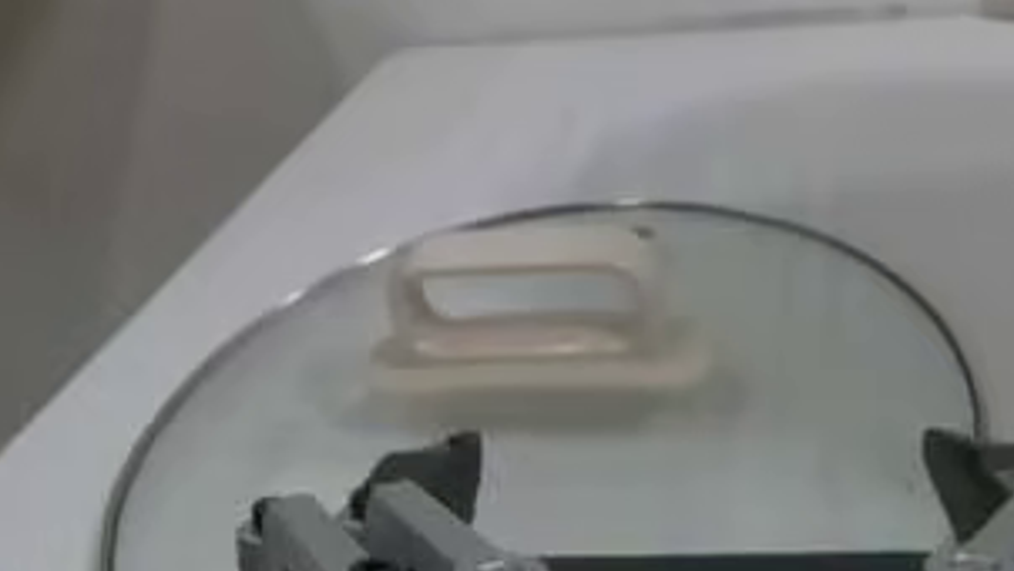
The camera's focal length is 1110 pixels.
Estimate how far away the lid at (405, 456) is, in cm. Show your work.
Real span ≈ 28.6 cm
Endpoints: (109, 526), (946, 329)
Span in the image = √((946 − 109)² + (526 − 329)²) = 860 px
Distance = focal length × real span ÷ span in the image = 1110 × 28.6 ÷ 860 = 36.9 cm
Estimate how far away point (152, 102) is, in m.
0.786
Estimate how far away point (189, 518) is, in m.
0.349
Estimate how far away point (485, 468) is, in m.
0.354
